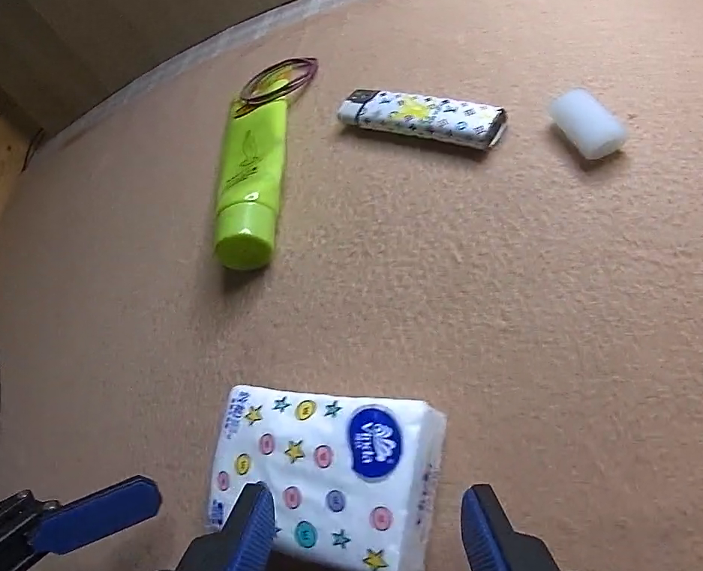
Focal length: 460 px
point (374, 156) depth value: 0.21 metres
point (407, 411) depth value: 0.13 metres
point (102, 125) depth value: 0.44 metres
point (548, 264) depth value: 0.15 metres
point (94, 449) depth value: 0.23 metres
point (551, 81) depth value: 0.19 metres
